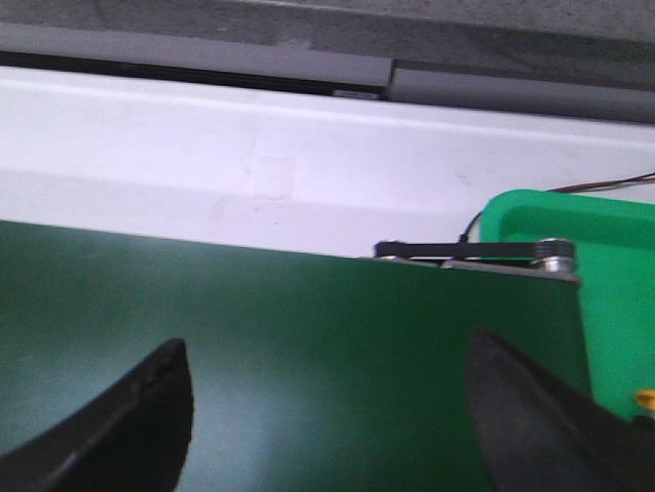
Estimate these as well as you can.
Point (342, 135) sits 41.2 cm from the camera.
Point (573, 153) sits 41.0 cm from the camera.
Point (118, 166) sits 39.0 cm from the camera.
Point (203, 445) sits 24.7 cm from the camera.
